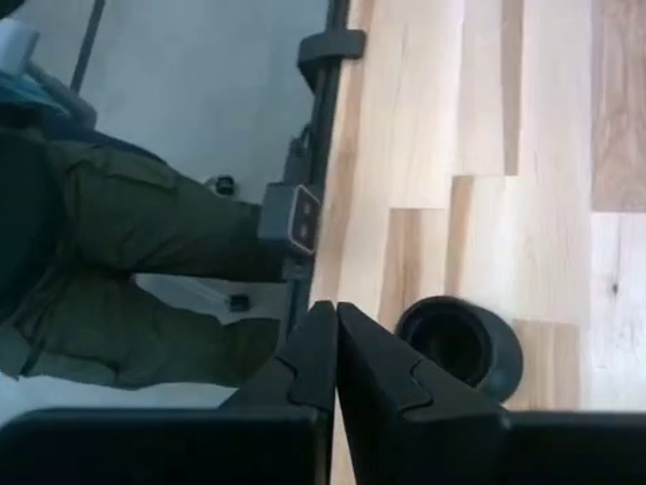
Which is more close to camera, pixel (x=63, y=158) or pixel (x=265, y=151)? Pixel (x=63, y=158)
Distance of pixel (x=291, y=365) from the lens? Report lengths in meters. Approximately 0.07 m
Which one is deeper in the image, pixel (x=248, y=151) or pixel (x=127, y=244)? Pixel (x=248, y=151)
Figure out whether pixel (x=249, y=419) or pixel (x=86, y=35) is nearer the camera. Pixel (x=249, y=419)
